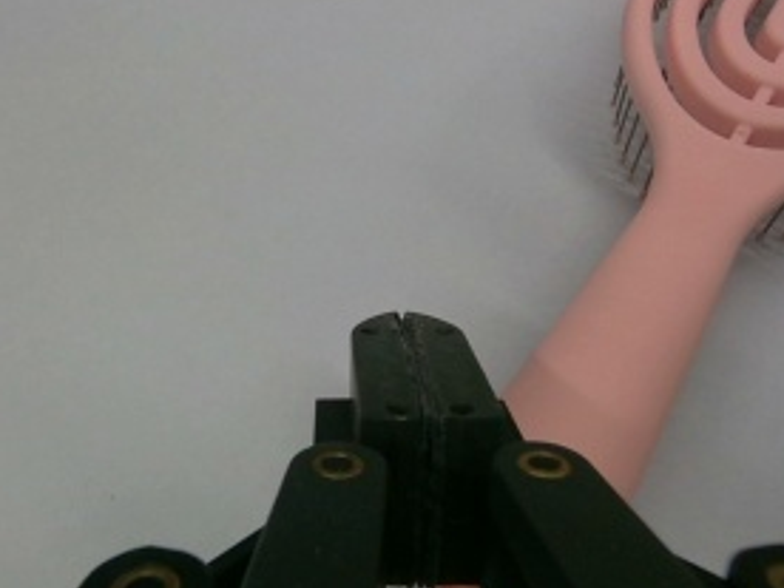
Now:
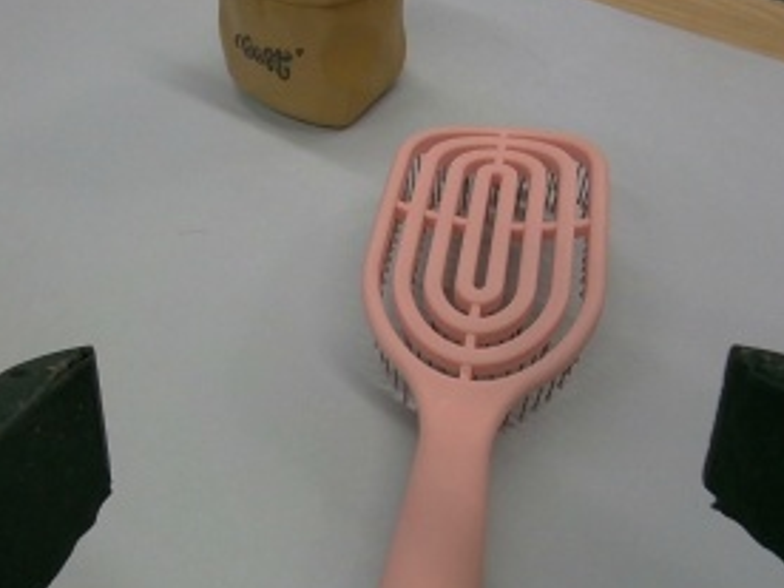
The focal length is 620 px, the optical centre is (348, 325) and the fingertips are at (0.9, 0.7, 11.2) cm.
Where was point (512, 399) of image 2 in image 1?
out of view
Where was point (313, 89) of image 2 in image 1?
out of view
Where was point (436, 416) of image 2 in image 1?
[680, 177]
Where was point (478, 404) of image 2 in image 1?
[748, 174]
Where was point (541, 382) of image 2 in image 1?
out of view
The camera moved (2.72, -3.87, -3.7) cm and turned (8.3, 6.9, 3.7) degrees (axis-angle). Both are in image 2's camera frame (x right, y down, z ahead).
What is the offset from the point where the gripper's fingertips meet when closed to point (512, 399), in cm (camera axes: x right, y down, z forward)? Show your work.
Match in image 1: out of view, so can't triangulate
Depth by eye ≈ 17.2 cm
Right of the camera = (x - centre x) × depth / focal length = (512 - 348) × 17.2 / 620 = 4.5 cm
Down from the camera = (y - centre y) × depth / focal length = (399 - 325) × 17.2 / 620 = 2.1 cm
Offset = (right, down, depth) - fingertips = (4.5, 2.1, 17.2) - (0.9, 0.7, 11.2) = (3.6, 1.4, 6.0) cm
Is that point where the fingertips would close? no
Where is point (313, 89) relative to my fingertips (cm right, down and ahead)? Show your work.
Match in image 1: out of view, so can't triangulate
Depth by eye ≈ 26.0 cm
Right of the camera = (x - centre x) × depth / focal length = (313 - 348) × 26.0 / 620 = -1.5 cm
Down from the camera = (y - centre y) × depth / focal length = (89 - 325) × 26.0 / 620 = -9.9 cm
Offset = (right, down, depth) - fingertips = (-1.5, -9.9, 26.0) - (0.9, 0.7, 11.2) = (-2.4, -10.6, 14.8) cm
Is that point where the fingertips would close? no
